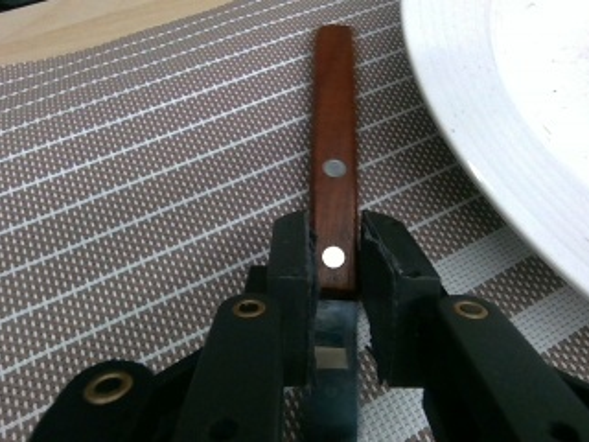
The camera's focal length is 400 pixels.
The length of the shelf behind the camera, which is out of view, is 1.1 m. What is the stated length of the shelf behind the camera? The stated length of the shelf is 1.1 m.
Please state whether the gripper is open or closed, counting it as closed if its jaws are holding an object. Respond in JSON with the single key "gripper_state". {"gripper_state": "closed"}
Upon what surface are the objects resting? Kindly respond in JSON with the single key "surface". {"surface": "woven mat with pale stripes"}
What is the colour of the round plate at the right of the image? White
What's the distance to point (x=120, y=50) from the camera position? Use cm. 15.7
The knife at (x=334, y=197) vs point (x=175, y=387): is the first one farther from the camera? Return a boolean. True
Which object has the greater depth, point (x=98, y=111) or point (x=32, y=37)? point (x=32, y=37)
